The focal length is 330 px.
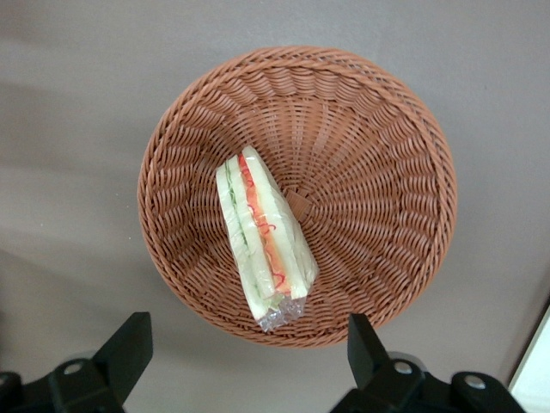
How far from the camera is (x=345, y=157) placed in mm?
326

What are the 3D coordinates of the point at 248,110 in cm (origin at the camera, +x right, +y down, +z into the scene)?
(-2.7, -9.7, 32.1)

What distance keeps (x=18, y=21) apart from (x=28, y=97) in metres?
0.068

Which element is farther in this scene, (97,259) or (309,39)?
(97,259)

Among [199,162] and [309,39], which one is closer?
[309,39]

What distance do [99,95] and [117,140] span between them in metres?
0.047

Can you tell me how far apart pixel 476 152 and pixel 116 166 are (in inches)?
14.77

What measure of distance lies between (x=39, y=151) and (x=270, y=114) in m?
0.253

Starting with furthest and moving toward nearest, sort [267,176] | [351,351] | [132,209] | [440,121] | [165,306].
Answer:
1. [165,306]
2. [132,209]
3. [440,121]
4. [267,176]
5. [351,351]

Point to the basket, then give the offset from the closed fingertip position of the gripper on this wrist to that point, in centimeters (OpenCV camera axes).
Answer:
[379, 172], offset (11.3, -9.1, 16.7)

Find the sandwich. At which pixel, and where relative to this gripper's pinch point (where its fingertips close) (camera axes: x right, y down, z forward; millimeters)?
(264, 232), offset (1, -35, 110)

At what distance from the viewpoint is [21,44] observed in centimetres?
32.2

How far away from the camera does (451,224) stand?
0.298 m

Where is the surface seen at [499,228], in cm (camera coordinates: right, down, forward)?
(24.1, 1.9, 35.9)

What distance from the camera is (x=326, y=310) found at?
36.7cm

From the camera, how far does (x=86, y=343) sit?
0.437 meters

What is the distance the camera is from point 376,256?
1.190 feet

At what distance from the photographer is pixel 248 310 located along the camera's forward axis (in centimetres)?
36.7

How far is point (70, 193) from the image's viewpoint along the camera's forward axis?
14.53 inches
